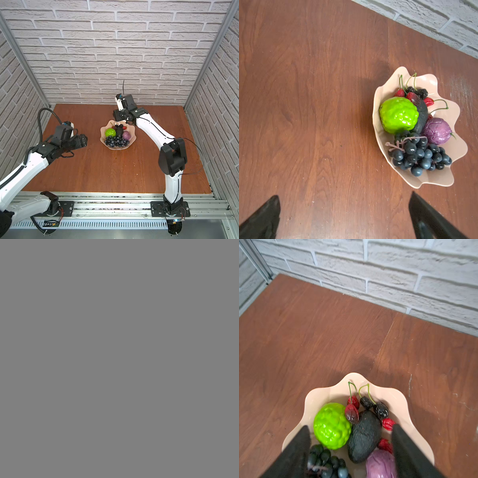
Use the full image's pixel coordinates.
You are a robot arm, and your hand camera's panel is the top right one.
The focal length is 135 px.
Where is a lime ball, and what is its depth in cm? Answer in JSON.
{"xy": [397, 117], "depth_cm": 27.6}
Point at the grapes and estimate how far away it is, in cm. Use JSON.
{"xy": [420, 153], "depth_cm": 24.0}
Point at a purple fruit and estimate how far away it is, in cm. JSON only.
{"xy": [436, 130], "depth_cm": 30.7}
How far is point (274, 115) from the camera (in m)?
0.266
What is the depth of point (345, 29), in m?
0.375
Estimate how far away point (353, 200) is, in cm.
27.5
